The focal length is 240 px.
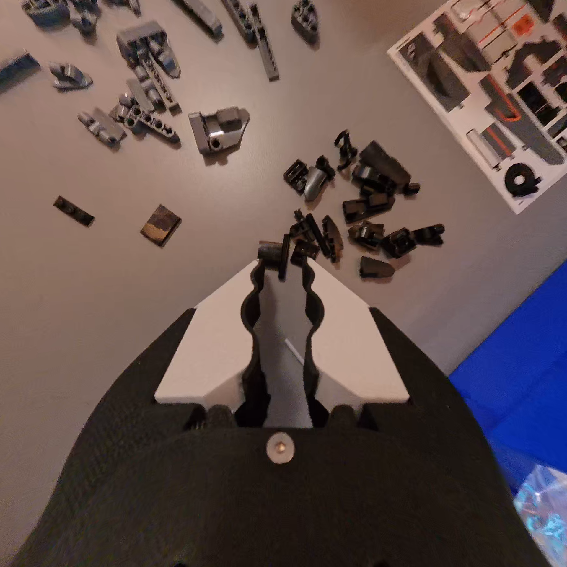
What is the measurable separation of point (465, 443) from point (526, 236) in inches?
7.60

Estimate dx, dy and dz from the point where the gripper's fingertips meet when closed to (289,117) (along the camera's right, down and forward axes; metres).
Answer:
(0.004, -0.102, 0.015)

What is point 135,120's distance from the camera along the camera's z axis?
15.6cm

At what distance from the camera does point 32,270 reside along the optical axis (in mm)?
160

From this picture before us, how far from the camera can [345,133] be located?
6.20 inches

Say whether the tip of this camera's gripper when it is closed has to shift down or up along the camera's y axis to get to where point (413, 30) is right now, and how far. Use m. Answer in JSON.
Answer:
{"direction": "up", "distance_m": 0.166}

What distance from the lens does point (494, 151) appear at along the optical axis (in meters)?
0.172

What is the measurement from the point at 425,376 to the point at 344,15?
0.239 meters

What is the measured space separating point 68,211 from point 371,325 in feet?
0.649

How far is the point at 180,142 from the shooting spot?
0.541 ft

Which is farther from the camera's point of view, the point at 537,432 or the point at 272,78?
the point at 272,78

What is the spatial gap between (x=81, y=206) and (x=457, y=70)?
282 mm

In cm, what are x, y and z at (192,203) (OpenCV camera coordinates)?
(-6.3, -5.5, 16.5)

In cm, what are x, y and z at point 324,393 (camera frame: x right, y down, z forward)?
(1.2, 3.3, 7.2)

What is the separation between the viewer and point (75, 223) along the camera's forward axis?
162 millimetres

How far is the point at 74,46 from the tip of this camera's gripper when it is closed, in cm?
20.4

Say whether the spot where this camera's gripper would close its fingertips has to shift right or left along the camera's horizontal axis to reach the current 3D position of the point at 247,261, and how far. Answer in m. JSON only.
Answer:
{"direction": "left", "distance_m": 0.026}

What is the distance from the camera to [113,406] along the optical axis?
0.060 m

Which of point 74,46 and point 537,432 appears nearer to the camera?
point 537,432

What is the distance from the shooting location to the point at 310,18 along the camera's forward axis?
16.0cm

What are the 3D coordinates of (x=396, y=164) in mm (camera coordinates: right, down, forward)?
(78, -82, 163)

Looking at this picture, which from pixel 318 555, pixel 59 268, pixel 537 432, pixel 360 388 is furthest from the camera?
pixel 59 268

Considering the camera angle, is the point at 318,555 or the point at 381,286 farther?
the point at 381,286

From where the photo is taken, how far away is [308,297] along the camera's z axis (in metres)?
0.108

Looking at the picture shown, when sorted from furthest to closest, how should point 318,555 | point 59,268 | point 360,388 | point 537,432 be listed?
point 59,268
point 537,432
point 360,388
point 318,555

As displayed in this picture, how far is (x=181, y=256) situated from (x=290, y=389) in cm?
12.0

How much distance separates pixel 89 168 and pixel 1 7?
12.1cm
